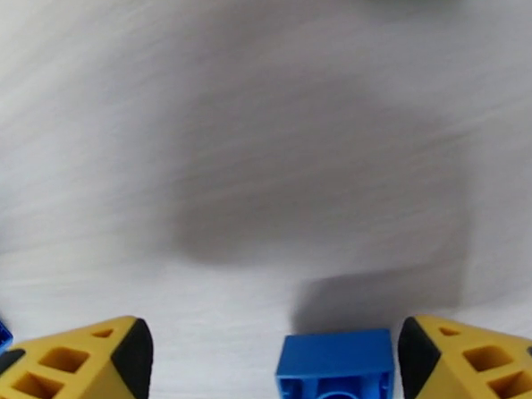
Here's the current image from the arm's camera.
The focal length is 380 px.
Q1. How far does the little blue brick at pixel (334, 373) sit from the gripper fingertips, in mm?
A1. 15mm

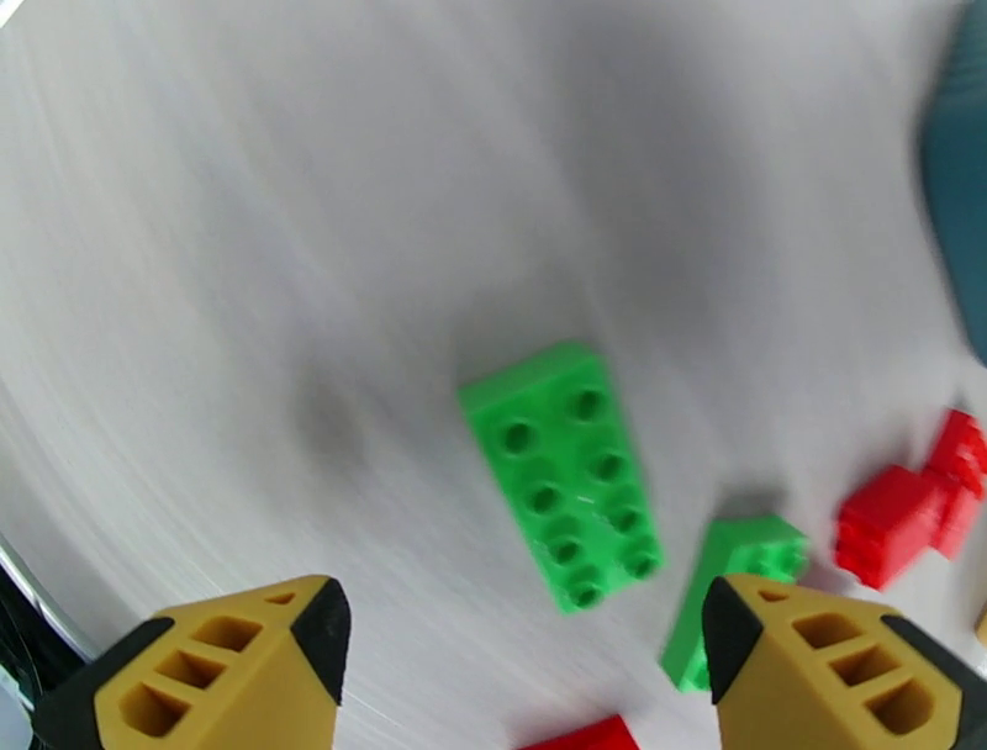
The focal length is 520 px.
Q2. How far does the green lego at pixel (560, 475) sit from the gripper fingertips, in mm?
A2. 33mm

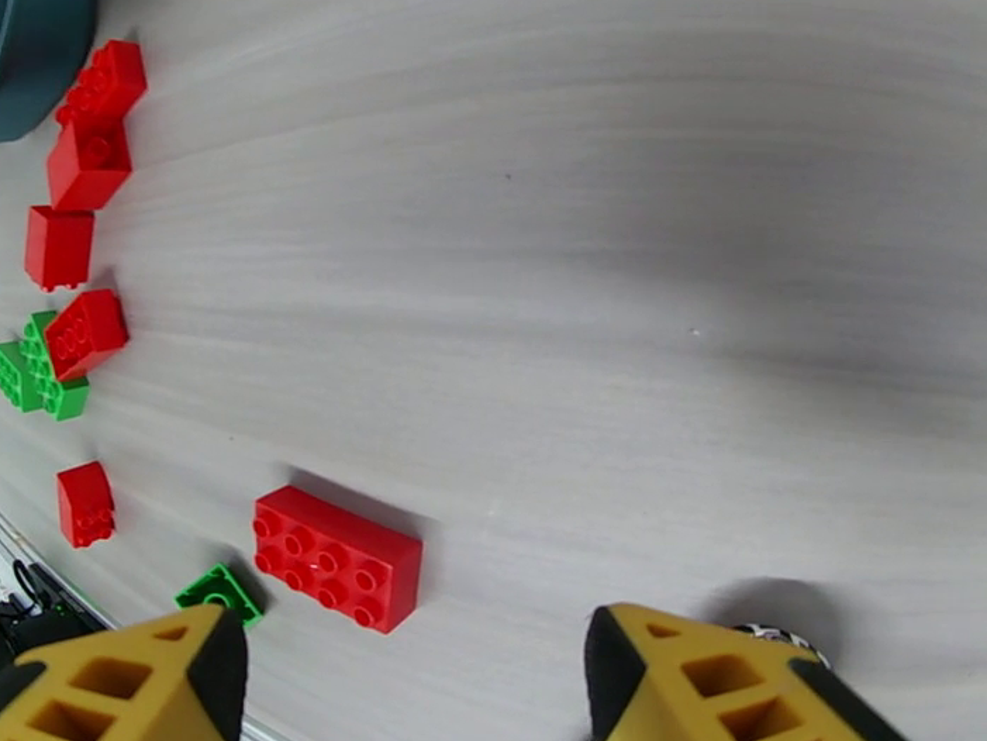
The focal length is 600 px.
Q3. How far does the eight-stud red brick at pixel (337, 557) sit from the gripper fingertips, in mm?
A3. 106mm

